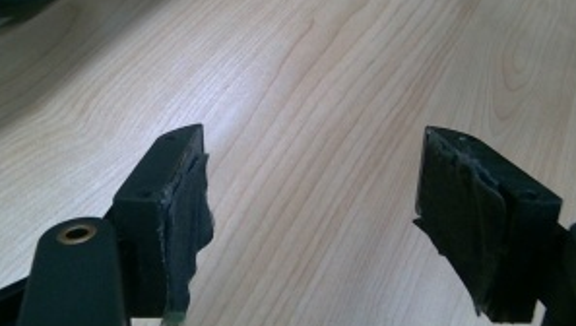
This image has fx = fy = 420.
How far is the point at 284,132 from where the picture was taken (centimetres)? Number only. 21.1
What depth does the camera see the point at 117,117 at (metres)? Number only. 0.186
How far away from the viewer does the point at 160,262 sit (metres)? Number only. 0.073
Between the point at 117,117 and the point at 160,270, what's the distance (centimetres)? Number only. 13.0
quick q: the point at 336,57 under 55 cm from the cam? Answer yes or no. yes
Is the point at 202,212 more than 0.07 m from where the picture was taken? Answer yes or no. yes
